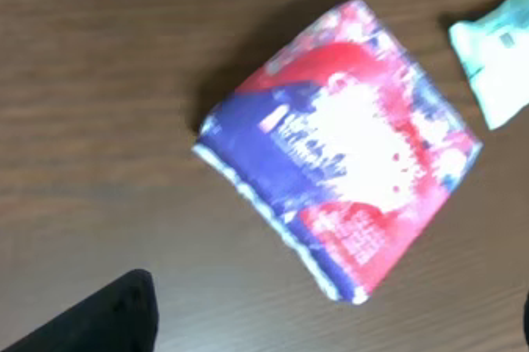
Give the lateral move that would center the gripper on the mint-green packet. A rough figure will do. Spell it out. Right one hundred twenty-four millimetres
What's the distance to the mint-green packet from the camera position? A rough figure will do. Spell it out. Three hundred fifty-five millimetres
